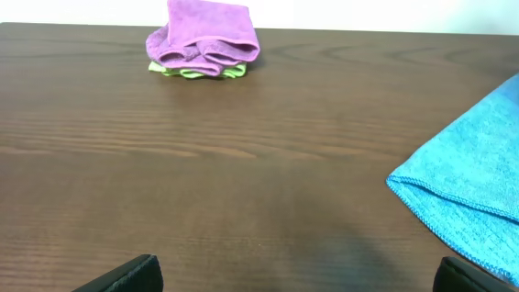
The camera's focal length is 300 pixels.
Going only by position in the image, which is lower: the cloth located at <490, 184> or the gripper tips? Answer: the gripper tips
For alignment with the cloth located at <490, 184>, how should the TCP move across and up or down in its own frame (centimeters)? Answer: right 19.7 centimeters and down 7.6 centimeters
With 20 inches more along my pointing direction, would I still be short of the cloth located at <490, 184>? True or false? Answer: false
